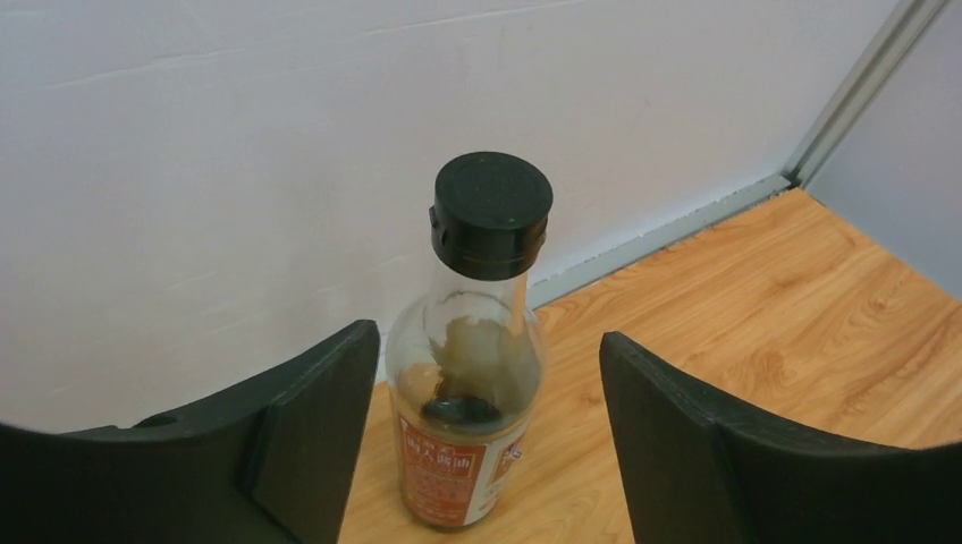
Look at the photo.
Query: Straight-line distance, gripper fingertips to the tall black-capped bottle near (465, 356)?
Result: 3 centimetres
